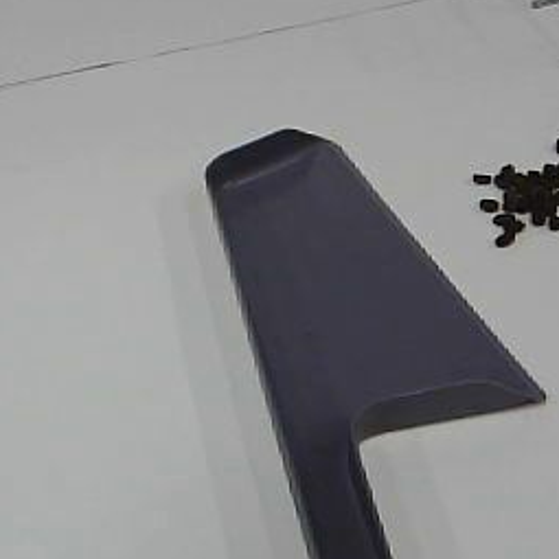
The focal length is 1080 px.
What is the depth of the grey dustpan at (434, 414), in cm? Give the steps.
True size: about 11.1 cm
Opposite edges: (283, 457), (538, 386)
Size in pixels = sqrt((538 - 283)^2 + (457 - 386)^2) = 265 px
Depth = focal length * true size / size in pixels = 1080 * 11.1 / 265 = 45.2 cm
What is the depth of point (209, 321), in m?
0.499
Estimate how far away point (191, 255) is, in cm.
53.0
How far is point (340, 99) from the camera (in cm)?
59.7
